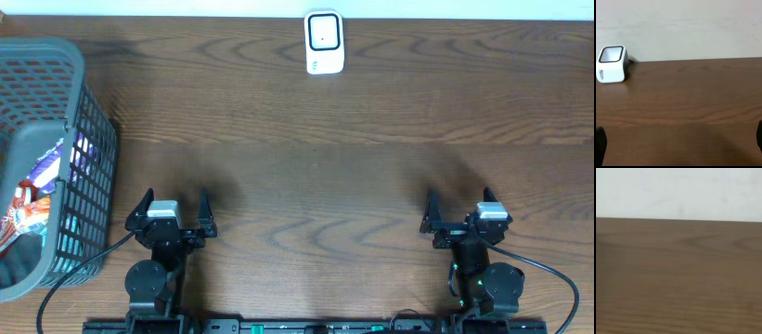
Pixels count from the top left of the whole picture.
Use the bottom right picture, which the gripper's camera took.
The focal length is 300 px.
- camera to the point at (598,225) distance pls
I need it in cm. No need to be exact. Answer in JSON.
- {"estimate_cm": 60}
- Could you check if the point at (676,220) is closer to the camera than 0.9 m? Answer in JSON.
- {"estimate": true}
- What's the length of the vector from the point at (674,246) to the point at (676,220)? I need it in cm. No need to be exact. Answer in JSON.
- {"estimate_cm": 11}
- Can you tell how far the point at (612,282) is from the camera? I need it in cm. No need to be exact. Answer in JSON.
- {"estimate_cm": 43}
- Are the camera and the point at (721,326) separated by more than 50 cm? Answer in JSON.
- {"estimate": false}
